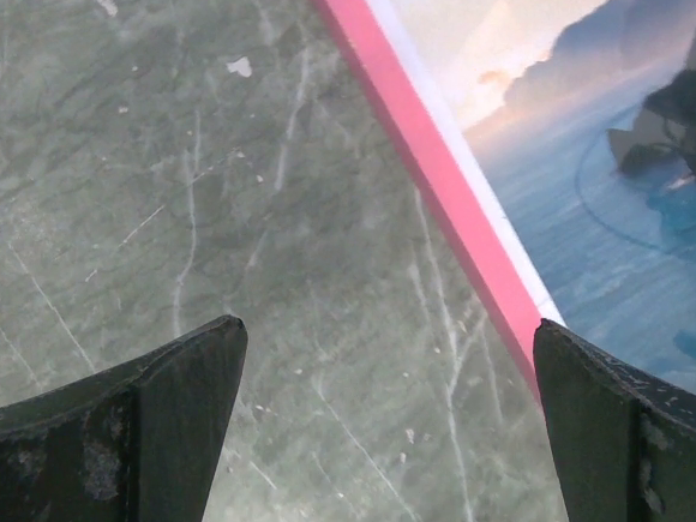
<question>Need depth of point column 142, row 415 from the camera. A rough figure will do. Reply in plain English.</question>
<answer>Point column 142, row 415 sits about 10cm away.</answer>
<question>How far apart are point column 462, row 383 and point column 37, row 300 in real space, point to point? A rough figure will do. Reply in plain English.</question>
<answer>About 22cm.</answer>
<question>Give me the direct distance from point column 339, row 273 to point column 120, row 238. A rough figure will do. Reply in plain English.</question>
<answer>~11cm</answer>
